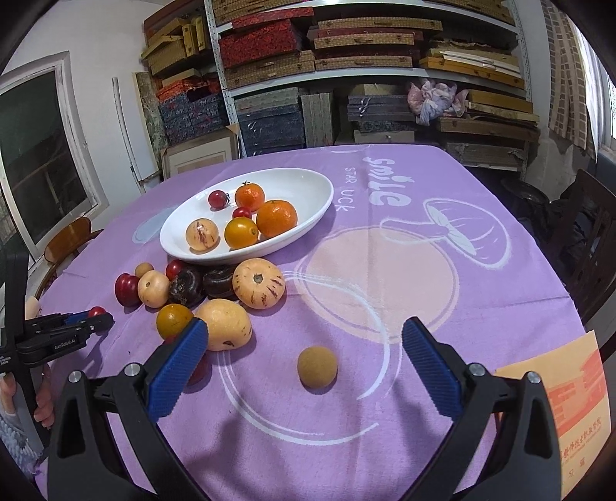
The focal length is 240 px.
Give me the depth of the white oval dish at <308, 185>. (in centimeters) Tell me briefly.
Approximately 37 centimeters.
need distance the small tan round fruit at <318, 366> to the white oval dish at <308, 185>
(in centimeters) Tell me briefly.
Around 29 centimeters.
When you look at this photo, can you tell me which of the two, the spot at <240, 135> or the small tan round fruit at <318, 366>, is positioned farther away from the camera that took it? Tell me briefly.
the spot at <240, 135>
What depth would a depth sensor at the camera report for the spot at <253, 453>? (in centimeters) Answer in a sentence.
It's roughly 11 centimeters from the lens.
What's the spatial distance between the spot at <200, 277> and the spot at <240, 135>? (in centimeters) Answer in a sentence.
The distance is about 135 centimeters.
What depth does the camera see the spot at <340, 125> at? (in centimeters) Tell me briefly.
Close to 133 centimeters.
